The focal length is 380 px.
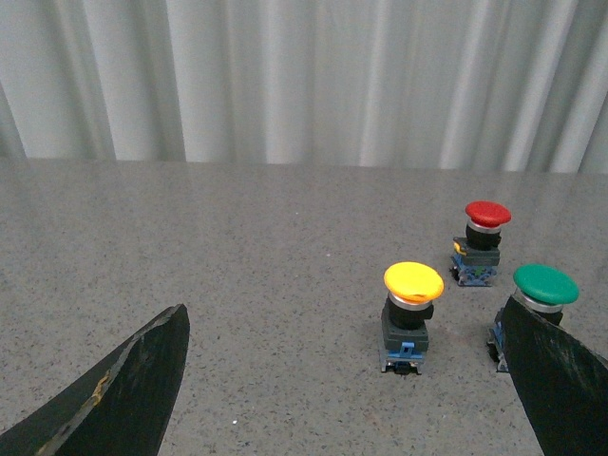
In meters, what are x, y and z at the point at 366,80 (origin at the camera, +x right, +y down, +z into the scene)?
(0.099, -0.243, 0.598)

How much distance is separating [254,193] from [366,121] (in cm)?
22.8

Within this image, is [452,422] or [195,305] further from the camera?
[195,305]

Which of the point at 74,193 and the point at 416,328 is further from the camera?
the point at 74,193

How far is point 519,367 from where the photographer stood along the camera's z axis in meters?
0.092

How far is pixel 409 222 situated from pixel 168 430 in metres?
0.355

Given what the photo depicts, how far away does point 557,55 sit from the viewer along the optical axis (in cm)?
56.5

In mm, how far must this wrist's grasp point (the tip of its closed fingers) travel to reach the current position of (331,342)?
209

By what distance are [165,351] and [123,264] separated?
34.6cm

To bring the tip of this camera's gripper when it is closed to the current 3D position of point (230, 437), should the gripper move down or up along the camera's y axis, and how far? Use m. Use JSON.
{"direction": "down", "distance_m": 0.103}

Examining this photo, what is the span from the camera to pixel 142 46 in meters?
0.616

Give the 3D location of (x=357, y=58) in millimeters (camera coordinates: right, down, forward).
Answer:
(84, -273, 589)

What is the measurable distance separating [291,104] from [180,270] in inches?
14.24

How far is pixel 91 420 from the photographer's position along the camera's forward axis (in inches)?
2.42

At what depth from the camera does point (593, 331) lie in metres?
0.315

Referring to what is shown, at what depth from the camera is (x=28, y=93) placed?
63.4 cm

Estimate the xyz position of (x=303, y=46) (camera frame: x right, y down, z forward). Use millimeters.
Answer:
(0, -293, 589)

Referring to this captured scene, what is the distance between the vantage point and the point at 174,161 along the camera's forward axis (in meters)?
0.680

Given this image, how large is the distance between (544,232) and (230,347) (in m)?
0.403

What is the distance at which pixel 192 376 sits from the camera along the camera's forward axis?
0.269m

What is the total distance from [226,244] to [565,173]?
60.0 centimetres

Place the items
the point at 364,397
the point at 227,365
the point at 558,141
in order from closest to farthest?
the point at 364,397
the point at 227,365
the point at 558,141

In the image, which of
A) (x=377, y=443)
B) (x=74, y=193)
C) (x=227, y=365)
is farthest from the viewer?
(x=74, y=193)

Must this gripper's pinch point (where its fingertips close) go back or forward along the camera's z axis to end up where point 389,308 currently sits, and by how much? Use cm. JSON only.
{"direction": "forward", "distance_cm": 16.1}

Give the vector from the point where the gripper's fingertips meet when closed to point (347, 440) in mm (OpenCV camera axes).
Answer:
(18, 105, 128)

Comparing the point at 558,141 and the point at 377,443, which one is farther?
the point at 558,141

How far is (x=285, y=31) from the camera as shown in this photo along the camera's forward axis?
57.2 cm
